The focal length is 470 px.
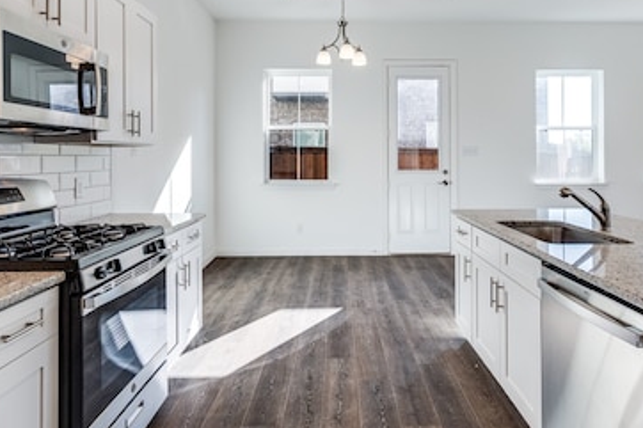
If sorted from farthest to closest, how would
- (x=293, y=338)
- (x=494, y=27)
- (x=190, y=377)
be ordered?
(x=494, y=27) → (x=293, y=338) → (x=190, y=377)

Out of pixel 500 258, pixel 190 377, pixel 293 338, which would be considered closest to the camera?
pixel 500 258

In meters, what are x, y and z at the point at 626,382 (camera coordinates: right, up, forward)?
(0.85, -0.46, 1.34)

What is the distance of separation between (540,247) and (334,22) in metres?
4.38

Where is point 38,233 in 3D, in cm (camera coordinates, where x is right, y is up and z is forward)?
(-123, -7, 218)

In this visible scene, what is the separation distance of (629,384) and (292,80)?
493 cm

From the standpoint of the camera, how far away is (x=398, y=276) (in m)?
4.88

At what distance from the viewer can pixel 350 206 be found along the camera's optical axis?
226 inches

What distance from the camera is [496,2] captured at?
4706 millimetres

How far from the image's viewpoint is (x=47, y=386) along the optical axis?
163cm

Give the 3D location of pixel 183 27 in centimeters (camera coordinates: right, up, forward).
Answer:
(-130, 180, 441)

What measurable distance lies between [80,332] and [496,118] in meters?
5.13

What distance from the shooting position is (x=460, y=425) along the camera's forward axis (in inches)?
89.9

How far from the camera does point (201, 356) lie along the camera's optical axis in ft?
10.1

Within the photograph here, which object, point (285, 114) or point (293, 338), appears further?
point (285, 114)

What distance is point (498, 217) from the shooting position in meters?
2.83

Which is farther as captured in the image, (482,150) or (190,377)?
(482,150)

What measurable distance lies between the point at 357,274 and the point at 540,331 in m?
3.10

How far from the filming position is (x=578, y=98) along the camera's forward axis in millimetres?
5636

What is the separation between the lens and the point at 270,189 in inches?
227

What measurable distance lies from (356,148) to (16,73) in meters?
4.27

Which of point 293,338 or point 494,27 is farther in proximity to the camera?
point 494,27

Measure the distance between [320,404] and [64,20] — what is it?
214 centimetres
